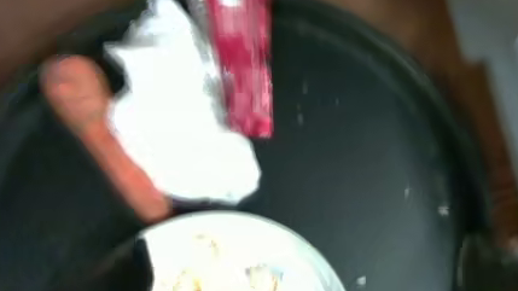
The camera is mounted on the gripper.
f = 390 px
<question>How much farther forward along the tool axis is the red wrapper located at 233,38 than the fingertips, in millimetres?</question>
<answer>For the fingertips to be even with the red wrapper located at 233,38, the arm must advance 206 millimetres.</answer>
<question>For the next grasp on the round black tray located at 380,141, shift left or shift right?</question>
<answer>In this image, the round black tray located at 380,141 sits on the gripper's right.</answer>
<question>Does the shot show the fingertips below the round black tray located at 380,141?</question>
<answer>Yes.</answer>
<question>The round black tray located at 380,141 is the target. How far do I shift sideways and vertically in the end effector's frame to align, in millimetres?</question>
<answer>To line the gripper up with the round black tray located at 380,141 in its own frame, it should move 57 millimetres to the right and 82 millimetres down.</answer>
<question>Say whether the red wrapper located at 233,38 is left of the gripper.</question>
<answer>Yes.</answer>
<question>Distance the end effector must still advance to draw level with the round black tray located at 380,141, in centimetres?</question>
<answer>In the gripper's forward direction, the gap from the tips to the round black tray located at 380,141 measures 20.1 centimetres.</answer>
